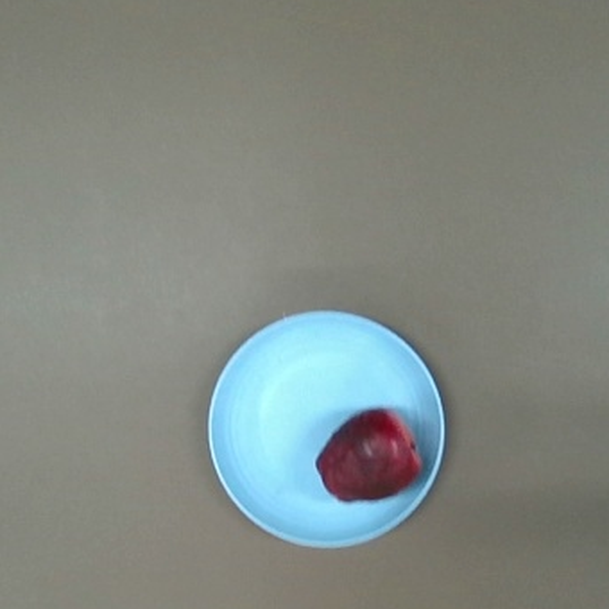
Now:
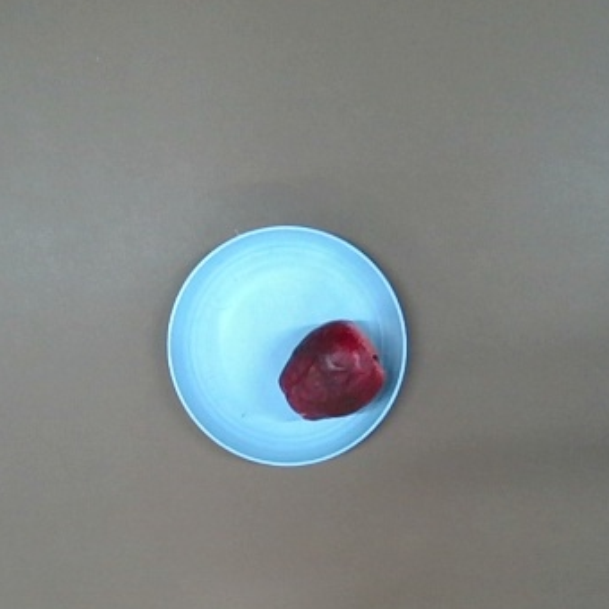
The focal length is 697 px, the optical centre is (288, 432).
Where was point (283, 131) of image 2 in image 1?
[336, 222]
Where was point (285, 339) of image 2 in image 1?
[324, 420]
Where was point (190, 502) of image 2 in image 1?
[218, 573]
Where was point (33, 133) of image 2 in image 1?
[97, 209]
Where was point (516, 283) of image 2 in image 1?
[556, 381]
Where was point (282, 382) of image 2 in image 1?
[319, 463]
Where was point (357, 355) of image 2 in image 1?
[395, 444]
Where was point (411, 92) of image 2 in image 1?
[461, 192]
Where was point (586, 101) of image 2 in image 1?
out of view
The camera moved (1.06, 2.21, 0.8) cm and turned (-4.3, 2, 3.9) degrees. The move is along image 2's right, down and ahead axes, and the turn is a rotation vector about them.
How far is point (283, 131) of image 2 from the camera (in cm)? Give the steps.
Match in image 1: (336, 222)
Lens distortion: small
Corrected for the turn = (336, 222) rotated by (4.3, -2, -3.9) degrees = (296, 162)
Parallax in y = 162 - 131 = 31 px
Pixels from centre = 162 - 432 = -270 px
Depth = (focal length × move down - pixels from centre × move ahead) / parallax = (697 × 2.21 - (-270) × 0.8) / 31 = (1540.37 - (-216)) / 31 = 1756.37 / 31 = 56.7 cm
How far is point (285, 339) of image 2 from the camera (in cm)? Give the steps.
Match in image 1: (324, 420)
Lens distortion: small
Corrected for the turn = (324, 420) rotated by (4.3, -2, -3.9) degrees = (297, 366)
Parallax in y = 366 - 339 = 27 px
Pixels from centre = 366 - 432 = -66 px
Depth = (focal length × move down - pixels from centre × move ahead) / parallax = (697 × 2.21 - (-66) × 0.8) / 27 = (1540.37 - (-52.8)) / 27 = 1593.17 / 27 = 59.0 cm
